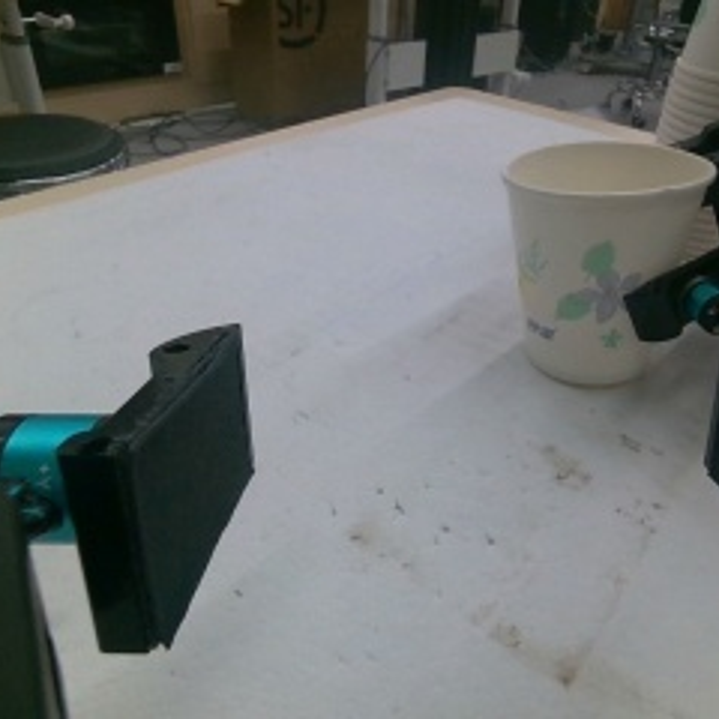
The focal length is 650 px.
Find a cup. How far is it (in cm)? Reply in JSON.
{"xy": [606, 199], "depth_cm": 22.3}
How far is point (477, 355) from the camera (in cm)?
28.4
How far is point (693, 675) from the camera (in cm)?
16.9
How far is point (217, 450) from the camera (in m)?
0.092
